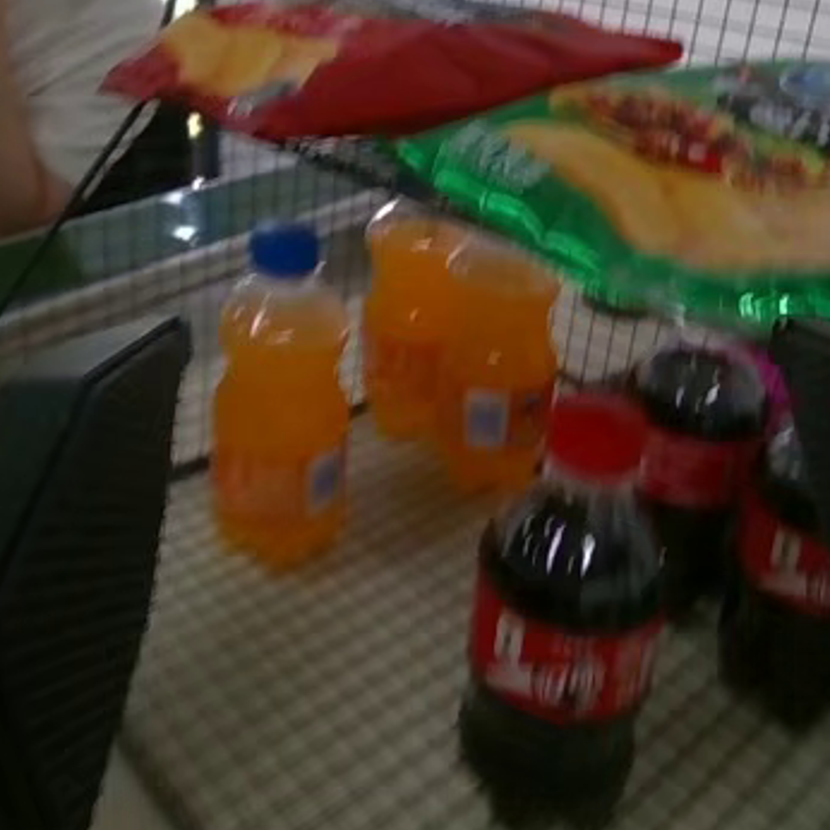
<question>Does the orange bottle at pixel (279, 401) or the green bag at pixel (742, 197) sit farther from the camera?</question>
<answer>orange bottle</answer>
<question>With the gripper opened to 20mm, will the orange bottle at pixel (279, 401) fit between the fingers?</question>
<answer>no</answer>
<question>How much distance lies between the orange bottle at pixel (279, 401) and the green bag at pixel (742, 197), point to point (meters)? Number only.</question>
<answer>0.22</answer>
